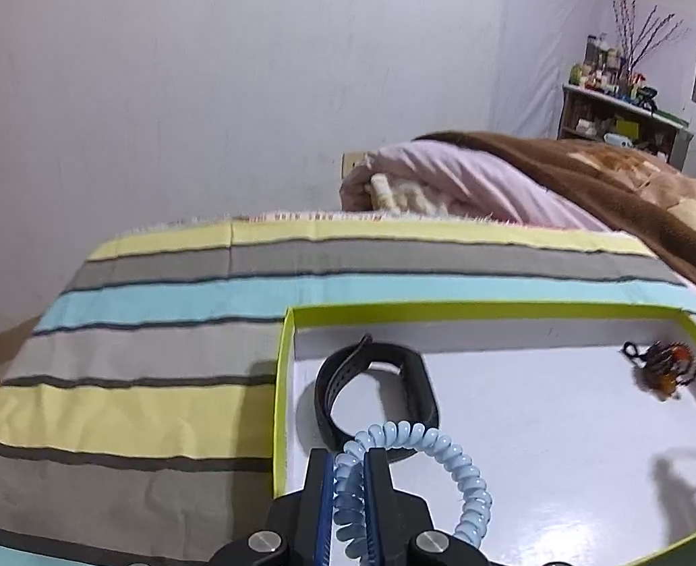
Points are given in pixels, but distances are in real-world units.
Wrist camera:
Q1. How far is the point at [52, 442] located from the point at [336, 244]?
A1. approx. 0.250 metres

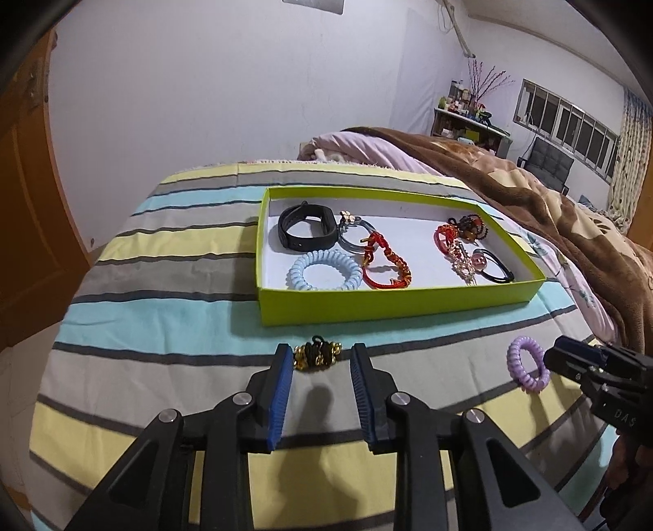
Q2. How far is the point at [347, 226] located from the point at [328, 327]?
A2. approx. 0.124 metres

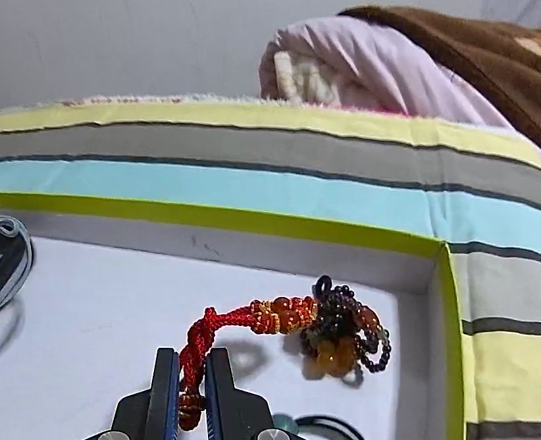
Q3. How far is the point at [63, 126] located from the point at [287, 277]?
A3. approx. 0.273 metres

